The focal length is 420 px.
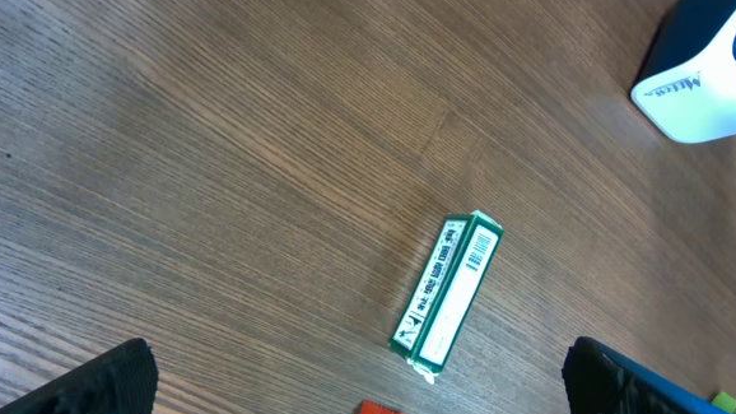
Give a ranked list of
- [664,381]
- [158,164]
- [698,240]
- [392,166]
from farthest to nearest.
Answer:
[698,240] > [392,166] > [158,164] > [664,381]

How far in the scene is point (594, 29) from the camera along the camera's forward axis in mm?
332

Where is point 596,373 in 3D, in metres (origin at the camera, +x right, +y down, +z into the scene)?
(0.047, 0.034, 0.084)

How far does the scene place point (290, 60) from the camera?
0.237 meters

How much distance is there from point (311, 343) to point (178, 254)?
0.090 m

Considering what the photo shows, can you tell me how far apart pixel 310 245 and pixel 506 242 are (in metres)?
0.145

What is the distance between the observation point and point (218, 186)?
0.222m

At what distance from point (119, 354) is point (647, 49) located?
433mm

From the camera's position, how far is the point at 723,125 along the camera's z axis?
33.0 centimetres

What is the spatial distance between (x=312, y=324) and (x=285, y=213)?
0.067 meters

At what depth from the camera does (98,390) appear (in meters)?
0.075

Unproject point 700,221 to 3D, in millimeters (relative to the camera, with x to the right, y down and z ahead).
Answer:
(313, 13, 389)

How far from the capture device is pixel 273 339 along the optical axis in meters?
0.233

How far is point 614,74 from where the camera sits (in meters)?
0.342

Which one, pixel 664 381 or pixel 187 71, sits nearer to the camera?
pixel 664 381

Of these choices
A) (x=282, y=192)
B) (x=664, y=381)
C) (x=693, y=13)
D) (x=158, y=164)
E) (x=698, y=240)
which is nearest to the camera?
(x=664, y=381)

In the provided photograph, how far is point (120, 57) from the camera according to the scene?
204 millimetres

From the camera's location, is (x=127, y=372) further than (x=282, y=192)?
No

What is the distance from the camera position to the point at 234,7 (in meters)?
0.225

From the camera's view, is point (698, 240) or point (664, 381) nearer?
point (664, 381)

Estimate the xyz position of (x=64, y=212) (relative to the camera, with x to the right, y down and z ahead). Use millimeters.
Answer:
(-146, 2, 194)

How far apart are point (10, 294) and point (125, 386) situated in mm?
155

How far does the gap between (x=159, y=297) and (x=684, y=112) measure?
0.402 m
